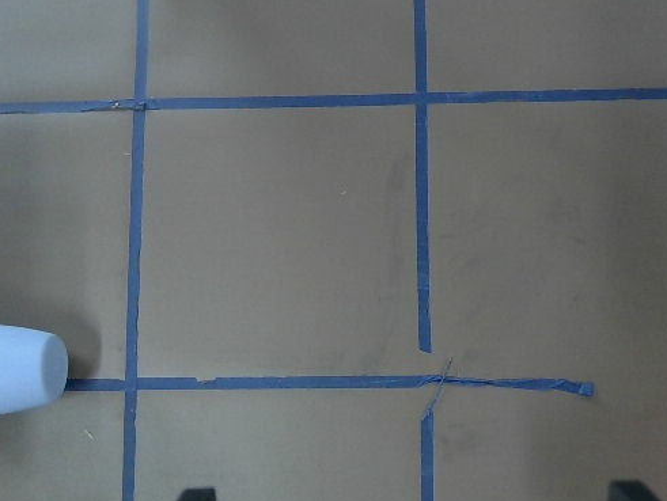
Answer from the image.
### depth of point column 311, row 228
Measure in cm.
Approximately 53.3 centimetres.

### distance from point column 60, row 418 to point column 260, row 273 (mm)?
It comes to 205 millimetres.

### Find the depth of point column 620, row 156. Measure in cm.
52.1 centimetres or so.

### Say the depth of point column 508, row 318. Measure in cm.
Its depth is about 51.3 centimetres.

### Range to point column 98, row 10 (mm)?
Maybe 568 millimetres.

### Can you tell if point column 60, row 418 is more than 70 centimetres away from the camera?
No.

